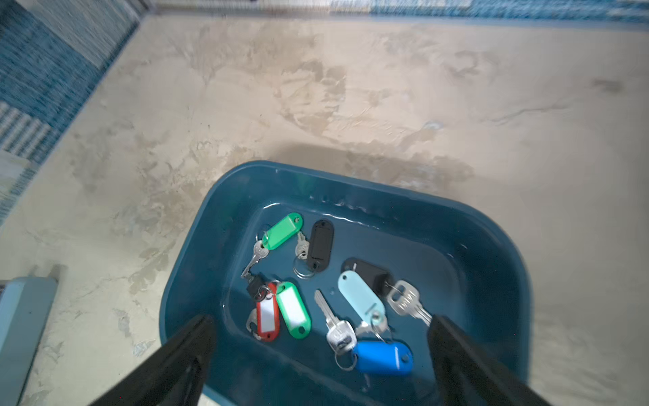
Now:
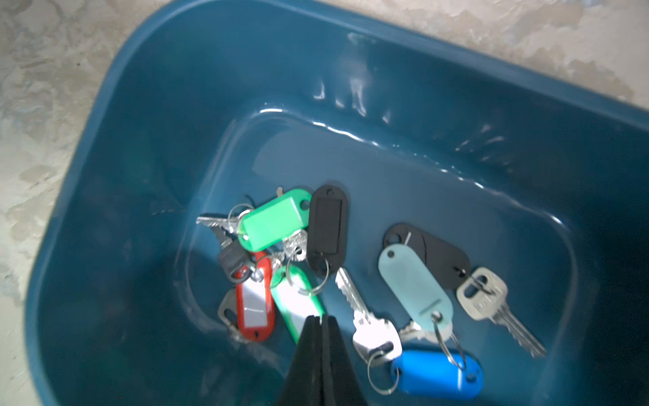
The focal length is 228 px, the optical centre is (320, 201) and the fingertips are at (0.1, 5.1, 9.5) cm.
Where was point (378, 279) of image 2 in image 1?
[339, 294]
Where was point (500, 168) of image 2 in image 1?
[402, 223]
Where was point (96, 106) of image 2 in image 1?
[198, 211]
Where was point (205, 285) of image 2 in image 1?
[238, 308]
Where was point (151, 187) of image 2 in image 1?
[213, 251]
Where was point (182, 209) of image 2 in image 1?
[225, 264]
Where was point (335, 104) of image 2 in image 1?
[309, 197]
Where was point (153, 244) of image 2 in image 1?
[210, 284]
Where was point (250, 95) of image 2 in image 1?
[265, 197]
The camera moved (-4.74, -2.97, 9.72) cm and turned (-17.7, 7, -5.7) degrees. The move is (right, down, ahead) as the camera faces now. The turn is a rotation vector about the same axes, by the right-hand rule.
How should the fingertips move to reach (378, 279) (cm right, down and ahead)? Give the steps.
Match in image 1: (339, 294)
Lens distortion: small
Corrected for the turn = (339, 294) rotated by (17.7, -7, 5.7) degrees = (305, 219)
Disparity in x = 305 - 378 = -73 px
Pixels from centre = 305 - 320 = -15 px
Depth = (focal length * move right - pixels from centre * move ahead) / disparity = (228 * (-4.74) - (-15) * 9.72) / (-73) = (-1080.72 - (-145.8)) / (-73) = -934.92 / (-73) = 12.8 cm
Right of the camera: about 3.3 cm
Down from the camera: about 4.1 cm
From the fingertips = (right, down, depth) - fingertips = (3.3, 4.1, 12.8) - (0.1, 5.1, 9.5) = (3.2, -1.0, 3.3) cm
Between the fingers? no
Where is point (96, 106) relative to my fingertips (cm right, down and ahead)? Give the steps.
Match in image 1: (198, 211)
Lens distortion: small
Corrected for the turn = (198, 211) rotated by (17.7, -7, 5.7) degrees = (156, 121)
Disparity in x = 156 - 96 = 60 px
Pixels from centre = 156 - 320 = -164 px
Depth = (focal length * move right - pixels from centre * move ahead) / disparity = (228 * (-4.74) - (-164) * 9.72) / 60 = (-1080.72 - (-1594.08)) / 60 = 513.36 / 60 = 8.6 cm
Right of the camera: about -8.5 cm
Down from the camera: about -3.3 cm
From the fingertips = (right, down, depth) - fingertips = (-8.5, -3.3, 8.6) - (0.1, 5.1, 9.5) = (-8.6, -8.4, -0.9) cm
Between the fingers? no
